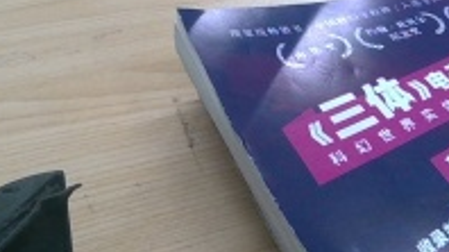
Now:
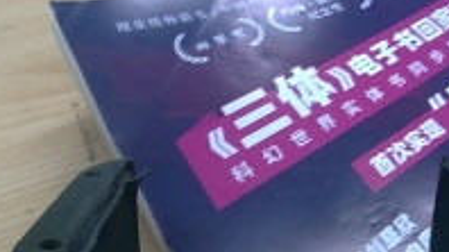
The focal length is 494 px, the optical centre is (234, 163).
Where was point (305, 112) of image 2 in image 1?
[389, 114]
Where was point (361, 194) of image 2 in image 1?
[438, 183]
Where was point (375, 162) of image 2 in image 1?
out of view
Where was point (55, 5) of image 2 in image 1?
[181, 12]
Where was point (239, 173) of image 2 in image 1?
[335, 158]
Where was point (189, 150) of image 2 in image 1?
[293, 137]
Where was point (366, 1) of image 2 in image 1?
[440, 27]
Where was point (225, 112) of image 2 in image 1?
[322, 109]
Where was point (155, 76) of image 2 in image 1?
[262, 75]
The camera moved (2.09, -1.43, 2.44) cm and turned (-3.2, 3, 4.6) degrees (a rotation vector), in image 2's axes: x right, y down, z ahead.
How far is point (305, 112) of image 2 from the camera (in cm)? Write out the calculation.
In image 1: (389, 114)
Lens distortion: small
Corrected for the turn = (389, 114) rotated by (3.2, -3, -4.6) degrees = (357, 76)
Shift in x = 357 - 305 = 52 px
Pixels from centre = 357 - 234 = 123 px
Depth = (focal length * move right - pixels from centre * move ahead) / shift = (494 * 2.09 - 123 * 2.44) / 52 = (1032.46 - 300.12) / 52 = 732.34 / 52 = 14.1 cm
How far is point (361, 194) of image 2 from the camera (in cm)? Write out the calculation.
In image 1: (438, 183)
Lens distortion: small
Corrected for the turn = (438, 183) rotated by (3.2, -3, -4.6) degrees = (408, 140)
Shift in y = 140 - 194 = -54 px
Pixels from centre = 140 - 163 = -23 px
Depth = (focal length * move down - pixels from centre * move ahead) / shift = (494 * (-1.43) - (-23) * 2.44) / (-54) = (-706.42 - (-56.12)) / (-54) = -650.3 / (-54) = 12.0 cm
